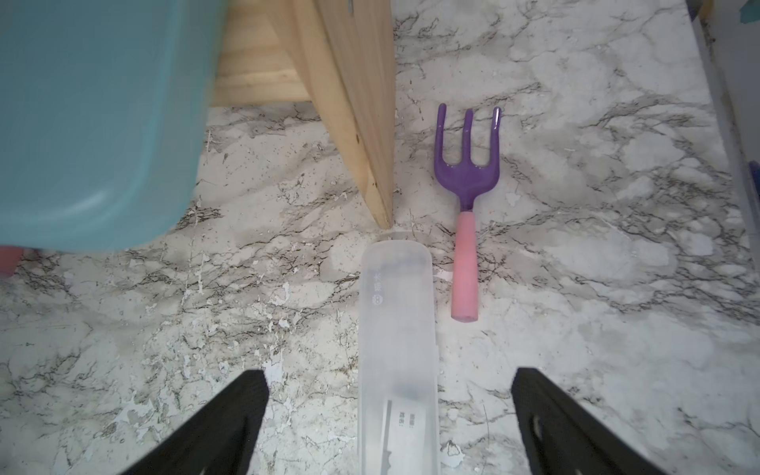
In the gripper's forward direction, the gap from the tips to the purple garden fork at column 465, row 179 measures 22.2 cm.
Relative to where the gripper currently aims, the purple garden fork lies 8.4 cm to the right and 1.1 cm up.
